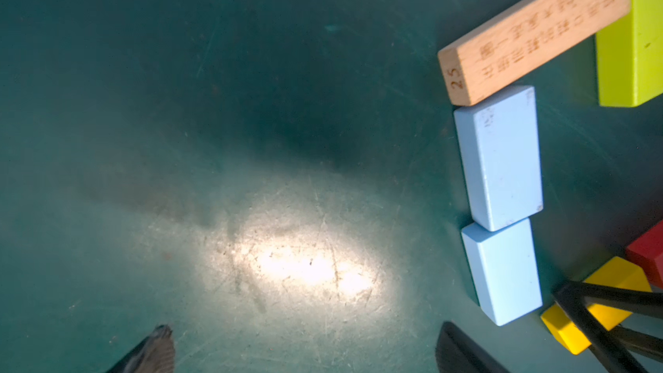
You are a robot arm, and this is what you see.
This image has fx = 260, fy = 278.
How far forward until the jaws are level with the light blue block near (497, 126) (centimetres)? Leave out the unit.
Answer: 4.9
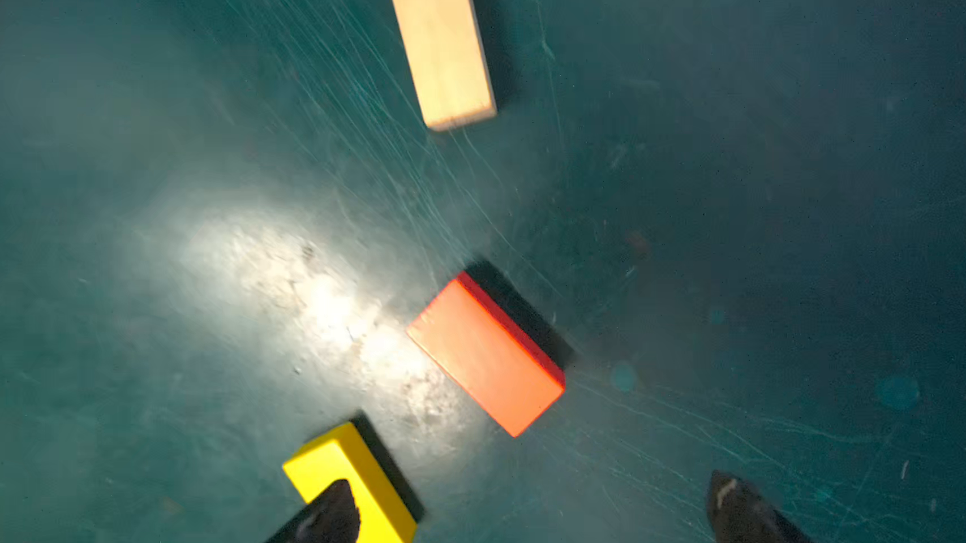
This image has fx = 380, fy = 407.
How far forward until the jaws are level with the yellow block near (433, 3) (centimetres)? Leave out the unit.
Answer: 9.2
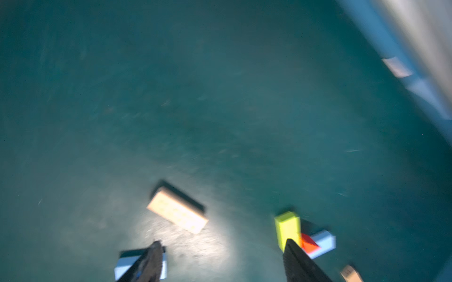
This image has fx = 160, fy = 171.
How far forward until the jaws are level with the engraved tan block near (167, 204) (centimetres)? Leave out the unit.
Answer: 8.8
